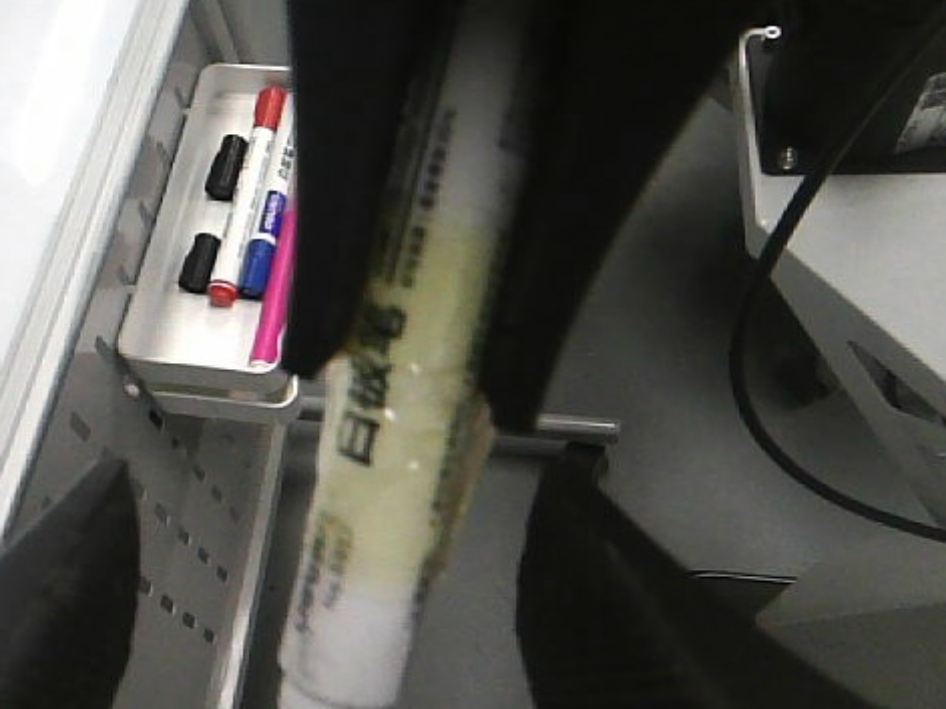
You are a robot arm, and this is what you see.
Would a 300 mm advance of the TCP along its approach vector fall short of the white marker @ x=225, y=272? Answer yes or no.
yes
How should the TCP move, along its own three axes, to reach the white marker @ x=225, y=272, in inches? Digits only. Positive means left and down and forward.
[+2.0, +4.9, +15.5]
